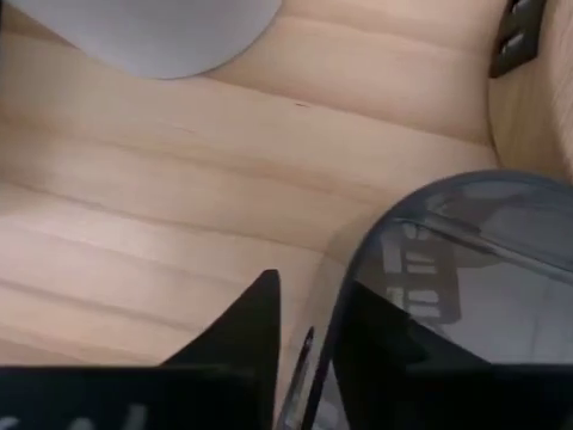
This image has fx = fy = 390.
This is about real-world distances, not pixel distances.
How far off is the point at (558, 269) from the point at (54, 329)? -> 7.4 in
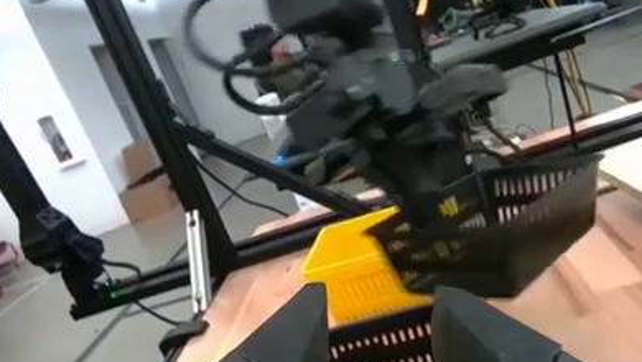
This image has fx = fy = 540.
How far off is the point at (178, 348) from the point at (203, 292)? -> 4.2 in
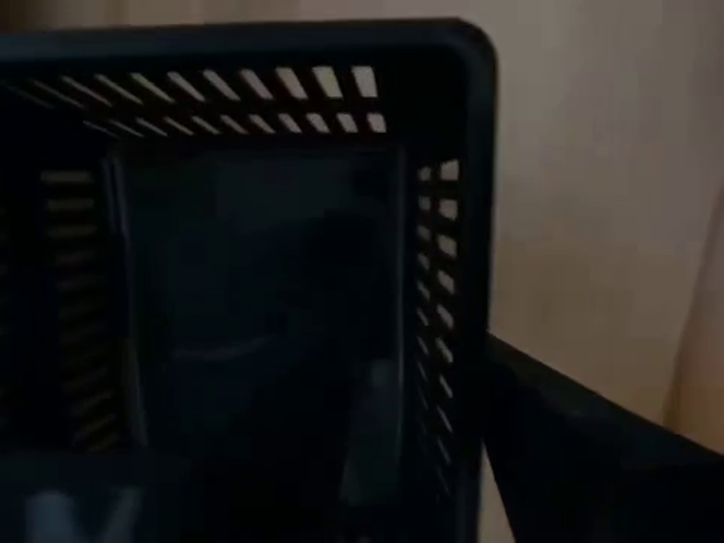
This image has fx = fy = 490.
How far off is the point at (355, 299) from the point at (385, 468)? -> 2.0 in
